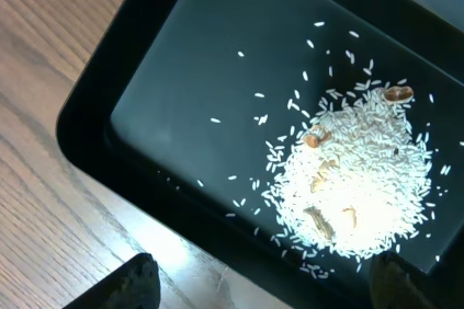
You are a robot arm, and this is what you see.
After a 10 inches push forward along its pointing axis, is the end effector still shy of the black tray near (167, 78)? Return a boolean. False
In the left-right direction, how far is the black tray from the fingers? 2.6 inches left
Along the hand's up/down axis, how far is the black tray from the gripper's pointing line? 0.2 inches up
